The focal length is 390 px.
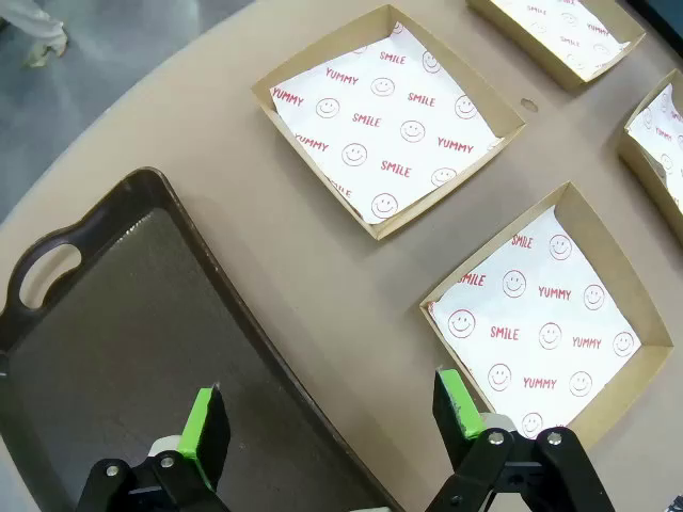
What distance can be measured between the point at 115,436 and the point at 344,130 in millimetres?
293

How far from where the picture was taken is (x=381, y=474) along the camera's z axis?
0.23 metres

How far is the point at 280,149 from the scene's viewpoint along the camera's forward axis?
275 millimetres

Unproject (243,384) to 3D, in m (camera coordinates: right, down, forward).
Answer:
(-0.060, 0.080, 0.244)

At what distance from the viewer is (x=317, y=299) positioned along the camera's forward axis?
254mm

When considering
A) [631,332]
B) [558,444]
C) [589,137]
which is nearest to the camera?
[558,444]

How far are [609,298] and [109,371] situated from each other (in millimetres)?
377

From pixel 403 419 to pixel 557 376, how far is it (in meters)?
0.11

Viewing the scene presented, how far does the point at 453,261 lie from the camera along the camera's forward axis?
0.820 ft

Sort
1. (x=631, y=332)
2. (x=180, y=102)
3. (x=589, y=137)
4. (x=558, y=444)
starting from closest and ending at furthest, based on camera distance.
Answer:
(x=558, y=444), (x=631, y=332), (x=589, y=137), (x=180, y=102)

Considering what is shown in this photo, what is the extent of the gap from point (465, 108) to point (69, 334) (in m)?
0.36

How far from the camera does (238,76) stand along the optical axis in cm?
29.1

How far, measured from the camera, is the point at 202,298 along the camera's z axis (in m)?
0.26

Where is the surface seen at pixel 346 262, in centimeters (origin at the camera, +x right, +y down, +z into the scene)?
(0.8, -0.1, 25.7)

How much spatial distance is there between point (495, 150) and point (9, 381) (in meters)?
0.47

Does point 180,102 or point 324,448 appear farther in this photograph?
point 180,102

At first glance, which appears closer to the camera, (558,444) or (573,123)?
(558,444)

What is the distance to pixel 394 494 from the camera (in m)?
0.23

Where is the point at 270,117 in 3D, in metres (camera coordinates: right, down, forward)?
(-0.046, -0.105, 0.263)

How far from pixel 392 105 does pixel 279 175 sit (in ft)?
0.33

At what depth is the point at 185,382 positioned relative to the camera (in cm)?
24.8

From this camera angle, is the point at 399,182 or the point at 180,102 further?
the point at 180,102

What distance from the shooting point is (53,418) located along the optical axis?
0.25 m
